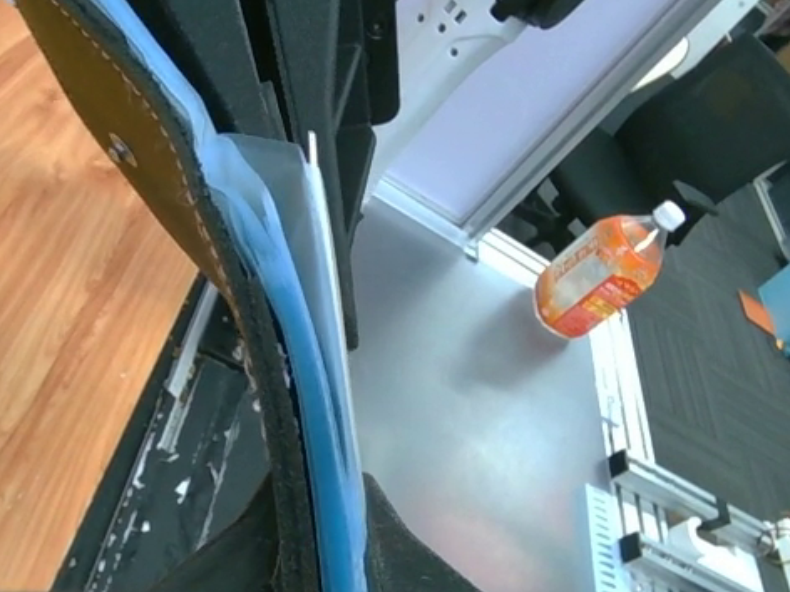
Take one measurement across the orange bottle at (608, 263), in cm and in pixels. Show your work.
Real size ≈ 9.4 cm
Opposite edges: (584, 234), (636, 295)
Size in pixels = sqrt((636 - 584)^2 + (295 - 234)^2) = 80 px
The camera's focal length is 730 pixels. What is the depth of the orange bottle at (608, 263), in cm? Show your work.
Depth = focal length * real size / size in pixels = 730 * 9.4 / 80 = 85.8 cm
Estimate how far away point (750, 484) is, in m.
2.637
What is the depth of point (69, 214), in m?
0.610
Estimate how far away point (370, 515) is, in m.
0.097
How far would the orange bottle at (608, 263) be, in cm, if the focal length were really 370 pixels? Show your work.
Depth = focal length * real size / size in pixels = 370 * 9.4 / 80 = 43.5 cm
